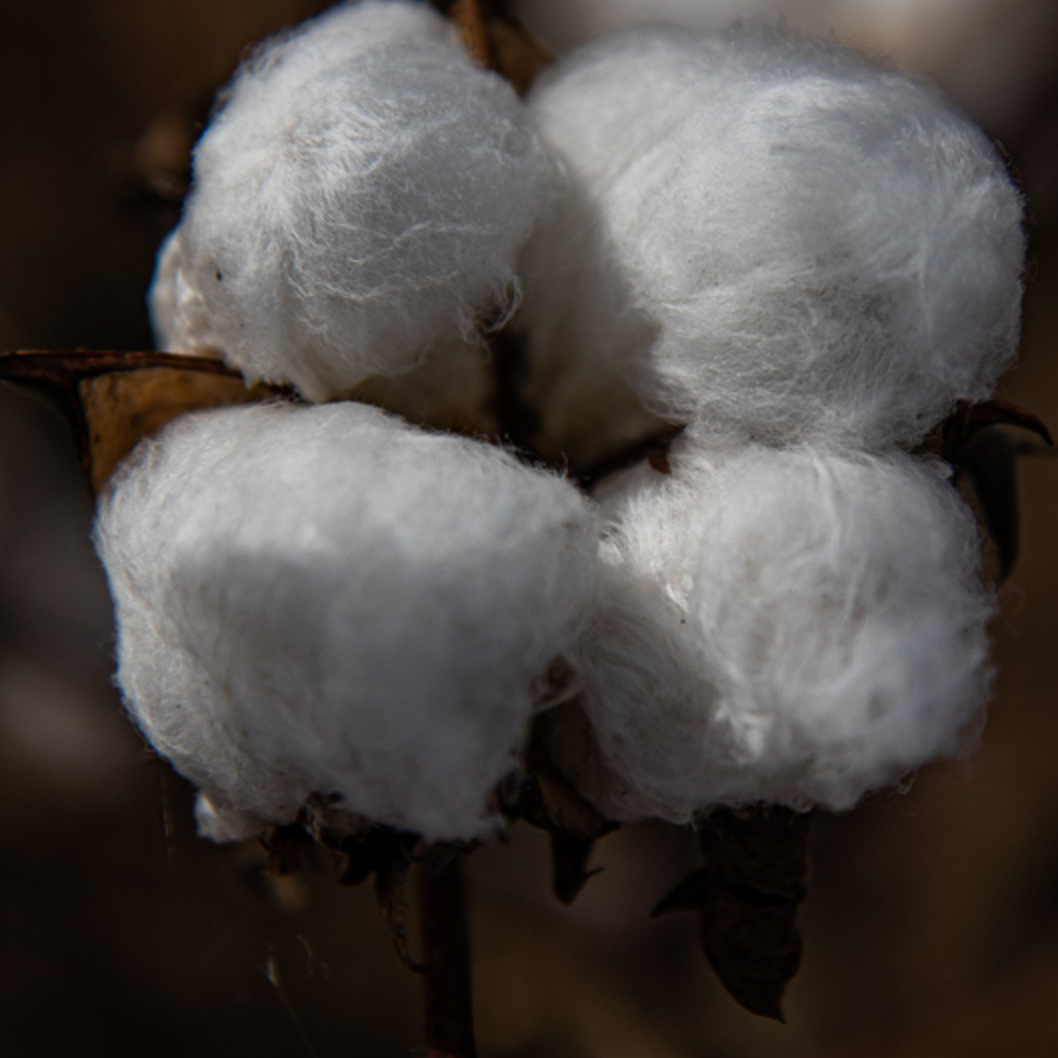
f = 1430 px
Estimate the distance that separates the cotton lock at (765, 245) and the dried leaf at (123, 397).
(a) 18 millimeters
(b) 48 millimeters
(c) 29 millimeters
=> b
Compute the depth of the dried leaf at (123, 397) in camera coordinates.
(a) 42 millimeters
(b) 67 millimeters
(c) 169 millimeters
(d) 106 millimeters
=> d
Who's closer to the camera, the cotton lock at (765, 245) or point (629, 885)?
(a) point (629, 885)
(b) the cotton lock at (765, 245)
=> b
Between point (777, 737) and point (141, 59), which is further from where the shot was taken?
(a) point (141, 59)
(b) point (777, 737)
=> a
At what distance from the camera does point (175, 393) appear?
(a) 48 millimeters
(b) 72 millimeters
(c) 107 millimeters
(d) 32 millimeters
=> c
